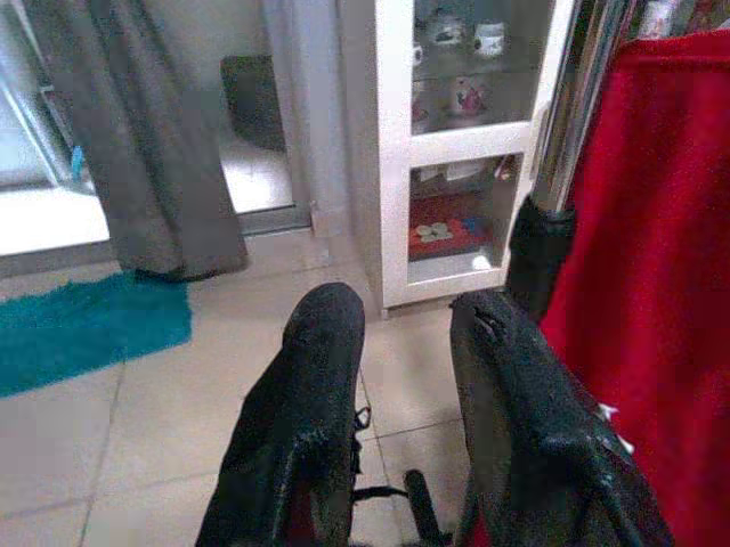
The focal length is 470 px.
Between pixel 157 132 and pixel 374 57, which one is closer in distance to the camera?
pixel 374 57

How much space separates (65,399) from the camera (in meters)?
0.956

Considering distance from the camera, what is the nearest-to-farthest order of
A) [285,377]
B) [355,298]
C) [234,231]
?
[285,377] < [355,298] < [234,231]

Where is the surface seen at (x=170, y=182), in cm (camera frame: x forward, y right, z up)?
(100.8, -43.2, 21.7)

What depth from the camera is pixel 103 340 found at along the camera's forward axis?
3.439 ft

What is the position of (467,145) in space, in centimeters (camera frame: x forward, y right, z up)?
(89.7, 19.9, 26.7)

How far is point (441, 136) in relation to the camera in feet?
2.853

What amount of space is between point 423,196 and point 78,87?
707mm

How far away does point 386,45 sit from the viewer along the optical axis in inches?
28.95

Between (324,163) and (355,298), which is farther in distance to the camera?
(324,163)

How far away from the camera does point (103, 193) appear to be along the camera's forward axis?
96.6 cm

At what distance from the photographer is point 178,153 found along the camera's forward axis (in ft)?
3.205

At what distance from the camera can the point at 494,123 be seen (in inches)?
35.86

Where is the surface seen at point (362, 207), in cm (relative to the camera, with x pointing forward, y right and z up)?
(107.7, -0.9, 17.1)

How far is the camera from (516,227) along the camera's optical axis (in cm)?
24.9

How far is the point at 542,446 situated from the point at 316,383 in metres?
0.032

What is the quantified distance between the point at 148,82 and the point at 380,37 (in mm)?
467

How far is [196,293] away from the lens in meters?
1.168

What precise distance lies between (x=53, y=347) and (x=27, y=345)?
5.9 cm

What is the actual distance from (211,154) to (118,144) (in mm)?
187

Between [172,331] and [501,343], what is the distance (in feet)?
3.624

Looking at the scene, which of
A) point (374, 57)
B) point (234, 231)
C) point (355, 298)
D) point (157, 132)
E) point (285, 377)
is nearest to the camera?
point (285, 377)

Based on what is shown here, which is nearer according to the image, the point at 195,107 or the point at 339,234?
the point at 195,107
